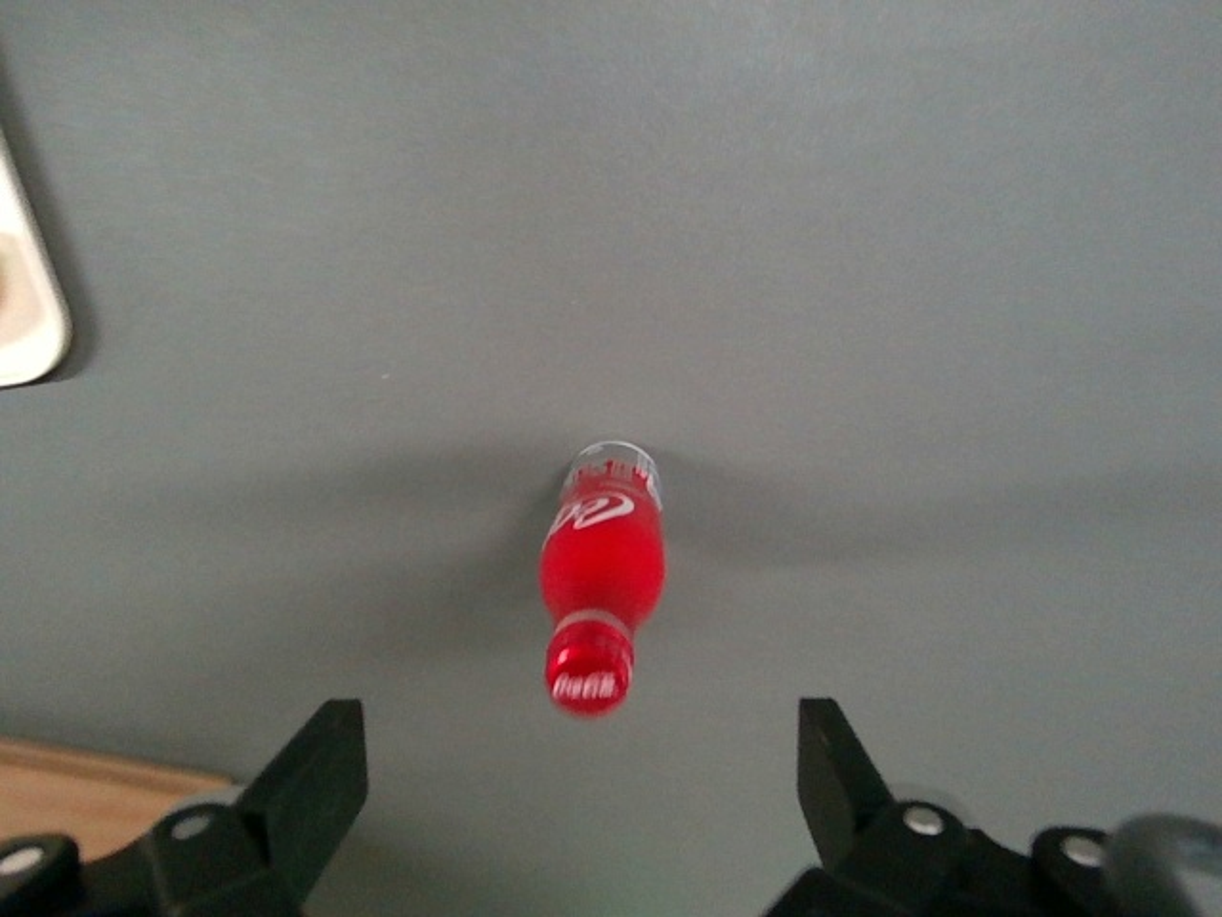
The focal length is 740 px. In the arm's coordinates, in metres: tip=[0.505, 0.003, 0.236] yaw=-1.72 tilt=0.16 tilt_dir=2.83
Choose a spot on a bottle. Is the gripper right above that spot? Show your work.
Bottle: pixel (606, 583)
Spot straight below the gripper: (605, 491)
Offset right in the picture ≈ 0.002 m
Offset up in the picture ≈ -0.018 m
Picture right, in the arm's axes = (cos(yaw), sin(yaw)) = (cos(-1.72), sin(-1.72)) = (-0.149, -0.989)
Picture up, in the arm's axes = (-sin(yaw), cos(yaw)) = (0.989, -0.149)
Move = offset right × picture right + offset up × picture up = 0.002 × (-0.149, -0.989) + (-0.018) × (0.989, -0.149) = (-0.018, 0.001) m
Target = tip + move = (0.505, 0.003) + (-0.018, 0.001) = (0.487, 0.004) m
Distance to move = √((-0.018)² + 0.001²) = 0.018 m
Lined up (within 0.02 m)? 0.018 < 0.02, so yes
